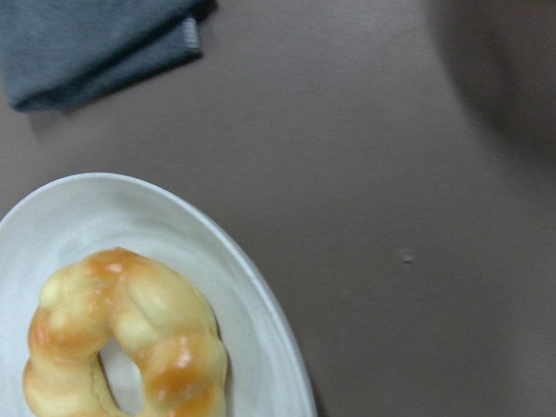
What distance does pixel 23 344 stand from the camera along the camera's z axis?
0.23 metres

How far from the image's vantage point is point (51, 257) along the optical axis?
0.744 ft

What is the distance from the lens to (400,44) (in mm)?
208

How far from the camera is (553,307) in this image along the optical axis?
193 mm

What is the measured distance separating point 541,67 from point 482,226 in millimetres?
76

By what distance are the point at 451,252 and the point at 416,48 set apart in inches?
3.86

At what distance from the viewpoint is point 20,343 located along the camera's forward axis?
0.771 feet

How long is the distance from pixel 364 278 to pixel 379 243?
0.73 inches

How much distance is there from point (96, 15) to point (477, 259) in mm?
235

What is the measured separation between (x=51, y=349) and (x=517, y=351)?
0.693 ft

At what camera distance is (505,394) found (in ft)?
0.64

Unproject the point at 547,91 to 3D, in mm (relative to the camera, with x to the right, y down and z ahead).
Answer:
(122, -53, 195)

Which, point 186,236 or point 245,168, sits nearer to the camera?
point 186,236

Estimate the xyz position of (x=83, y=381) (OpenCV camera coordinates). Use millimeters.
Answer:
(-93, 82, 205)

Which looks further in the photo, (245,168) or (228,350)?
(245,168)

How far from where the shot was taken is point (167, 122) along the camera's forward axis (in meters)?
0.23

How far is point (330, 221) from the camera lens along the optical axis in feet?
0.70

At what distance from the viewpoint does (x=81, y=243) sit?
0.22 meters

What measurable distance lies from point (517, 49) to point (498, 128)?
3.7 cm

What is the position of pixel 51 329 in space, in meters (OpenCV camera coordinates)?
(-0.101, 0.054, 0.192)

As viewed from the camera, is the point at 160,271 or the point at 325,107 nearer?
the point at 160,271
